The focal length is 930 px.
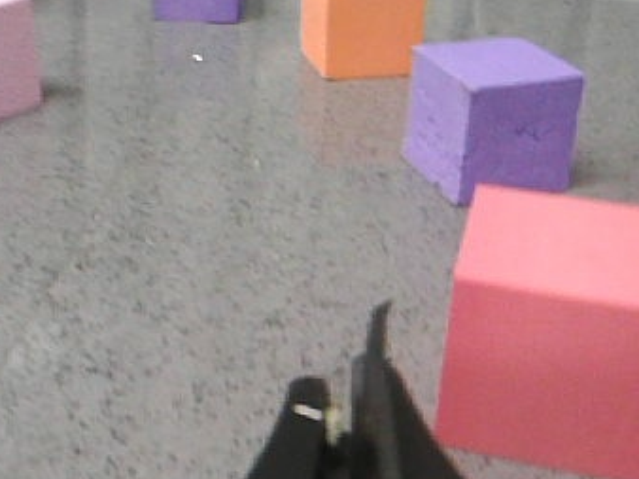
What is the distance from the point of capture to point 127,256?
36.8 centimetres

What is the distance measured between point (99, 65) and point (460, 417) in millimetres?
370

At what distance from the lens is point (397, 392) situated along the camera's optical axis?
10.8cm

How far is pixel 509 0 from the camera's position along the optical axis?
2.393 ft

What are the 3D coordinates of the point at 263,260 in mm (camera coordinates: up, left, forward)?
(-8, 22, 369)

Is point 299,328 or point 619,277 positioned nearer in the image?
point 619,277

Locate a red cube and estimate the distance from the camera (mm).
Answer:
(564, 328), 249 mm

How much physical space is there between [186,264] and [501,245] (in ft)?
0.470

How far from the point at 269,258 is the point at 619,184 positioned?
0.181 meters

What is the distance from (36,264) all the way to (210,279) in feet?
0.221

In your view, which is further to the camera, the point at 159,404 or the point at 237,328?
the point at 237,328

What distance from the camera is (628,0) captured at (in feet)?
2.432

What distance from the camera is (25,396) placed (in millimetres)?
293

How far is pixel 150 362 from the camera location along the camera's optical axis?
310 mm

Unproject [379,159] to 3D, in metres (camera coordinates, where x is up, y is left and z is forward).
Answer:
(0.039, -0.029, 0.458)

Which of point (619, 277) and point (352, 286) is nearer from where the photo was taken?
point (619, 277)

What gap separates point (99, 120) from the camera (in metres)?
0.487

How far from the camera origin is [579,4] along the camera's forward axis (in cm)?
72.5
